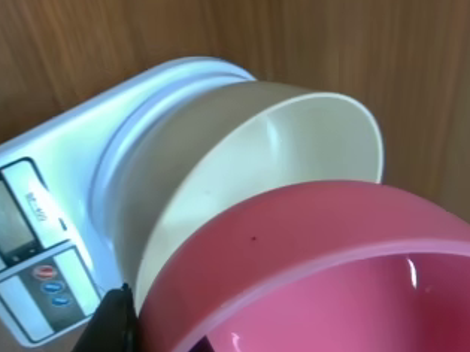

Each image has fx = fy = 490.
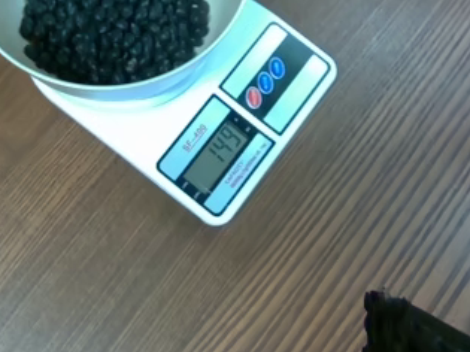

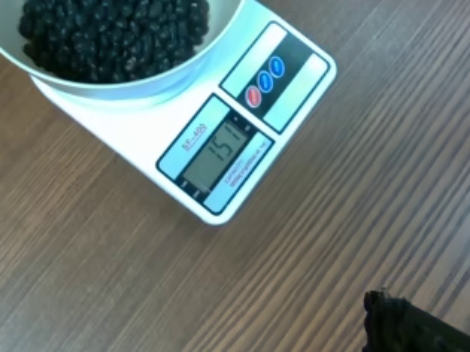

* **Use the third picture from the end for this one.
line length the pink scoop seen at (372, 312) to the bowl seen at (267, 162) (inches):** 8.6
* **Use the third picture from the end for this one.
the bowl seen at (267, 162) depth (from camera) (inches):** 12.9
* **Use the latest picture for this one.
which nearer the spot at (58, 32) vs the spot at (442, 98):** spot at (58, 32)
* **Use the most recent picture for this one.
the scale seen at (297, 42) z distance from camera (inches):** 14.2
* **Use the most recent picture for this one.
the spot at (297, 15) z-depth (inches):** 15.3
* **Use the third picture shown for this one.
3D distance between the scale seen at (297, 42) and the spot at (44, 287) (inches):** 9.8
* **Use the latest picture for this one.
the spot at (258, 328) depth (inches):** 13.2
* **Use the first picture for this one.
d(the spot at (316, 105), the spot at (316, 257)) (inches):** 7.5
